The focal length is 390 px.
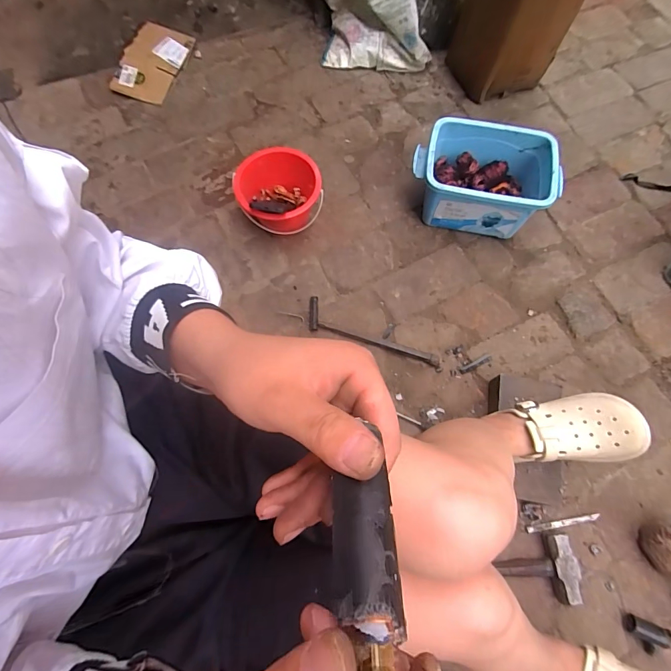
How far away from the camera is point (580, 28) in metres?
1.079

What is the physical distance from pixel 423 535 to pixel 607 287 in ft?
2.724

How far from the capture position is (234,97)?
1093 mm

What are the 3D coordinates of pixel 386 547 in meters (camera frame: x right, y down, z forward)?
(0.018, 0.076, 0.139)

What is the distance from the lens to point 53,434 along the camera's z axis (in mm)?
219

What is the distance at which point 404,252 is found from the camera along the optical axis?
2.975 feet

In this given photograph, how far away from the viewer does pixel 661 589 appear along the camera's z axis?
65.9 cm

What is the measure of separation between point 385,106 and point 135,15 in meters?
0.827

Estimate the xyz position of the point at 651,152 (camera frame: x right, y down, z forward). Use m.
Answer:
(0.792, -0.457, 0.967)

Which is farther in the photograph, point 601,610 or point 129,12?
point 129,12

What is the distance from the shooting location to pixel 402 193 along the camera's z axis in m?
0.946

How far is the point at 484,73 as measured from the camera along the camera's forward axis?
0.991m

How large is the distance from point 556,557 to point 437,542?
0.543m

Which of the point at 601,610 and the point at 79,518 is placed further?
the point at 601,610

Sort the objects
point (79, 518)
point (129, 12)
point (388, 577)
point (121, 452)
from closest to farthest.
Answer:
point (388, 577) < point (79, 518) < point (121, 452) < point (129, 12)

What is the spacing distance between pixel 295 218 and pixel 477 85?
640mm

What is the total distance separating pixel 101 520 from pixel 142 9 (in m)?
1.513

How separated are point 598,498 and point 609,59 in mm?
1151

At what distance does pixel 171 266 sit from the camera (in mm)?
295

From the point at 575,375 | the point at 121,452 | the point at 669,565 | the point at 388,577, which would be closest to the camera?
the point at 388,577

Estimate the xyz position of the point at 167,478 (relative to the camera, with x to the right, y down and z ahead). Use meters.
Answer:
(-0.160, 0.136, 0.369)

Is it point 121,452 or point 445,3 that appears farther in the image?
point 445,3

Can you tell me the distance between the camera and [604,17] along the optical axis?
109.0 cm
